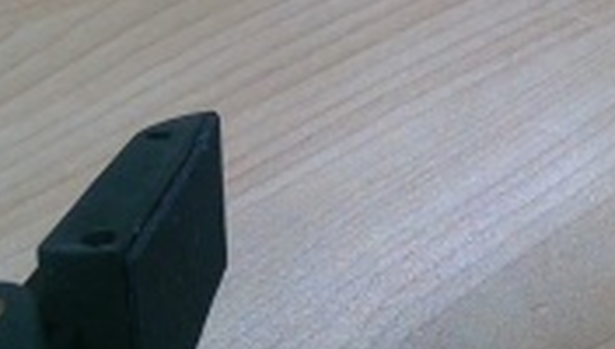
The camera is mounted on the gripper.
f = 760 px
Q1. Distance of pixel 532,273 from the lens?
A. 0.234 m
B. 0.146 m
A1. B.

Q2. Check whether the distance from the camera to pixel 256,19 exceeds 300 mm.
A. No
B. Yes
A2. A.

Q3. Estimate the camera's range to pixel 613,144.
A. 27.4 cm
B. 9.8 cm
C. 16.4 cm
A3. C.

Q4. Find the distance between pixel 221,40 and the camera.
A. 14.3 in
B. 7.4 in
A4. B.

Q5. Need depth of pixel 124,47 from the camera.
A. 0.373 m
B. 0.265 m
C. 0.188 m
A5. C.

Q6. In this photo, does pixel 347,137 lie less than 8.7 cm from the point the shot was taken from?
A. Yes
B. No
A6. B.

